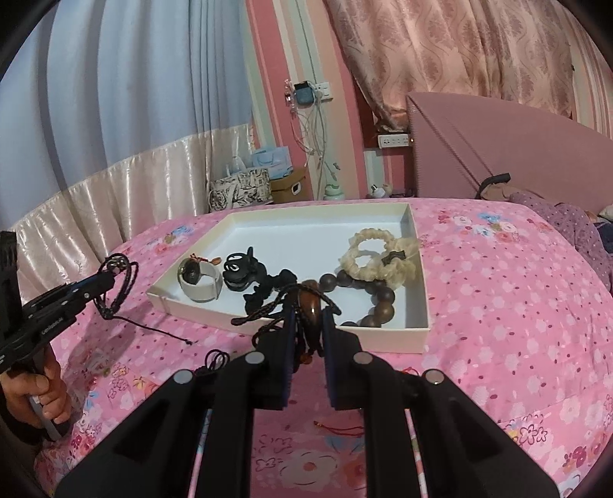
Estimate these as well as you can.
<question>whats closer to the camera point (356, 117) or point (316, 408)</question>
<answer>Checking point (356, 117) against point (316, 408), the one with less depth is point (316, 408).</answer>
<question>Is point (484, 307) more remote from the camera than point (399, 58)?</question>
<answer>nope</answer>
<question>quick q: point (238, 197) under 2000 millimeters from the cam?</question>
<answer>yep</answer>
<question>Distance between point (238, 197) and point (399, 58) please</question>
<answer>From point (238, 197) to point (399, 58) it is 917 millimeters.</answer>
<question>does point (253, 141) exceed 2000 millimeters in distance from the camera</question>
<answer>nope</answer>
<question>Work out how far point (309, 128) is from the camera's viewpoint.</question>
<answer>Seen from the camera, point (309, 128) lies at a depth of 1033 millimeters.</answer>
<question>Give me the direct distance from point (484, 307) to point (253, 141).</question>
<answer>A string stretched from point (484, 307) to point (253, 141) would measure 1238 millimeters.</answer>
